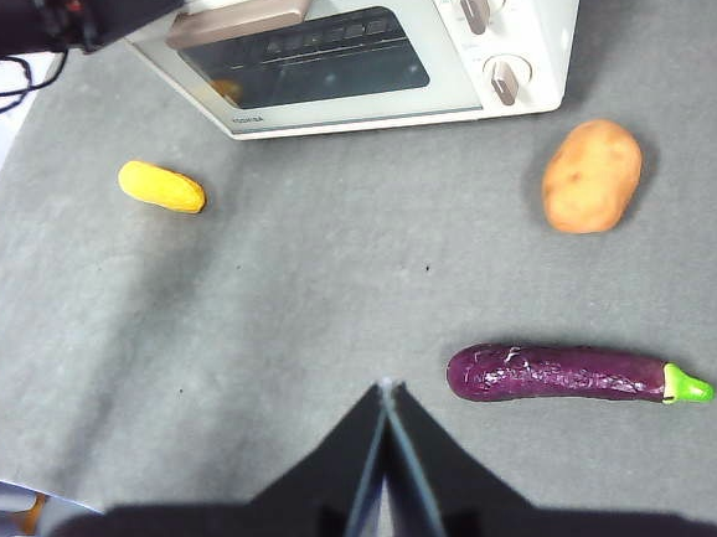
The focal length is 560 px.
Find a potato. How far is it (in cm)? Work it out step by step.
Pixel: (593, 173)
Edge pixels: (564, 231), (617, 124)
Size in pixels = √((617 - 564)² + (231 - 124)²) = 119 px
Real size ≈ 8.7 cm
Distance = focal length × real size / size in pixels = 560 × 8.7 / 119 = 40.9 cm
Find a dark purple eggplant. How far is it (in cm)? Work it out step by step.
Pixel: (485, 371)
Edge pixels: (447, 371), (687, 374)
Size in pixels = √((687 - 447)² + (374 - 371)²) = 240 px
Real size ≈ 15.8 cm
Distance = focal length × real size / size in pixels = 560 × 15.8 / 240 = 36.9 cm
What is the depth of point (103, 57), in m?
0.889
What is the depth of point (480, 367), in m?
0.396
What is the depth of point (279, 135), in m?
0.603
